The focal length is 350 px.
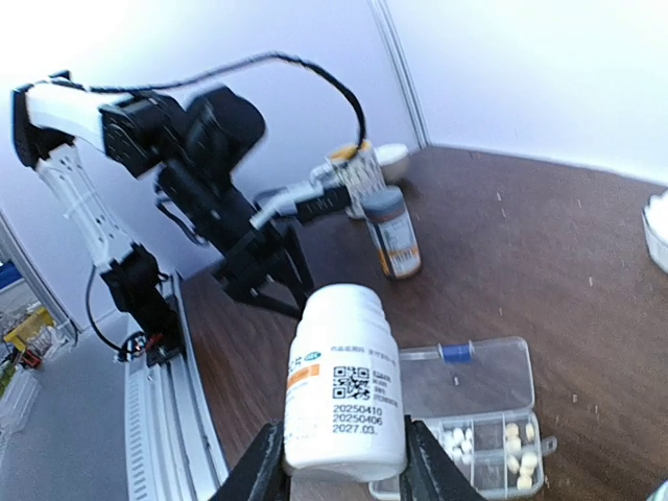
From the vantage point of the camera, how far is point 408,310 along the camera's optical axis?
400 millimetres

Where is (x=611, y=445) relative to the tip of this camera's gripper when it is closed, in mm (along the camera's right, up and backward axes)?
(202, -93, -89)

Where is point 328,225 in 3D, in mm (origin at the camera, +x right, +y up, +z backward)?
(-20, 41, -670)

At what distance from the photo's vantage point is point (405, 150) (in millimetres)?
690

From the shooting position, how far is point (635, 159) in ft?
1.46

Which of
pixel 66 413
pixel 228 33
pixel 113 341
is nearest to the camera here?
pixel 66 413

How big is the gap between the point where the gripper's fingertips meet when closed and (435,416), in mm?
217

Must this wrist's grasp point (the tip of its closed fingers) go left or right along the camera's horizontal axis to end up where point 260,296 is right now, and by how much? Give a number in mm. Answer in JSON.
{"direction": "left", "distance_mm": 77}

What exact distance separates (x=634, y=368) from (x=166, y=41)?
0.88m

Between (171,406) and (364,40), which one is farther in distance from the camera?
(364,40)

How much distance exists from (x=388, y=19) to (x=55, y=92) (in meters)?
0.78

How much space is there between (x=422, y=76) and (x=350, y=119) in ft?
0.73

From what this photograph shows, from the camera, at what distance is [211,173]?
29.0 cm

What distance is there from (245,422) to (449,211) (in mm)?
431

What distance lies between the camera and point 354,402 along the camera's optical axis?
0.253 feet

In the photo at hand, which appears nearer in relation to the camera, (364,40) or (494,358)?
(494,358)

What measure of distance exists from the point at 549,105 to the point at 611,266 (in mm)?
381

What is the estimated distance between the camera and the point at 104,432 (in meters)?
0.36

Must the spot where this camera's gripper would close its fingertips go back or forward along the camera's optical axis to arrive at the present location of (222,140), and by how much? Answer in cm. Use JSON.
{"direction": "forward", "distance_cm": 16.8}

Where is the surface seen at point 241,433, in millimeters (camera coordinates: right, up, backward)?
(-100, -191, -322)

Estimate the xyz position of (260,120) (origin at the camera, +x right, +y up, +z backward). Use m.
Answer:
(-0.068, 0.111, -0.290)

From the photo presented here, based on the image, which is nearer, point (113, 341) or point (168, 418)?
point (168, 418)

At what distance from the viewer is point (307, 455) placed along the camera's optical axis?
0.07 meters

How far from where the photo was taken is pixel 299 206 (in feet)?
1.07

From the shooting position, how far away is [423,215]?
574 millimetres

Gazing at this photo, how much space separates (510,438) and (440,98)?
31.03 inches

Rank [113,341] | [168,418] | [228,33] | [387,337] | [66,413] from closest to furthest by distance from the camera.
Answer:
[387,337]
[168,418]
[66,413]
[113,341]
[228,33]
